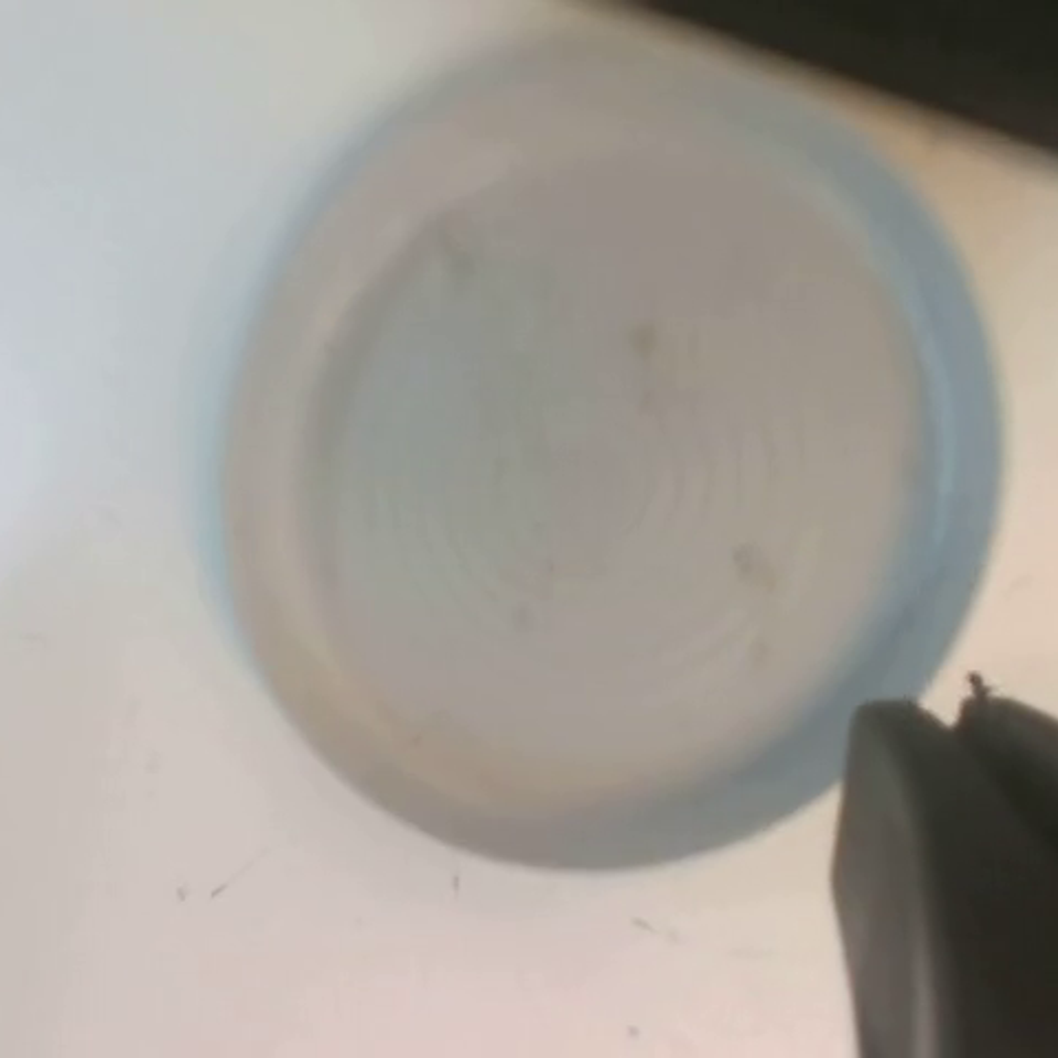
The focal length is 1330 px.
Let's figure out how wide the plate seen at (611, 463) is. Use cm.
approx. 18.7 centimeters

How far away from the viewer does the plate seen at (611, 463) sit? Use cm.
approx. 31.9 centimeters

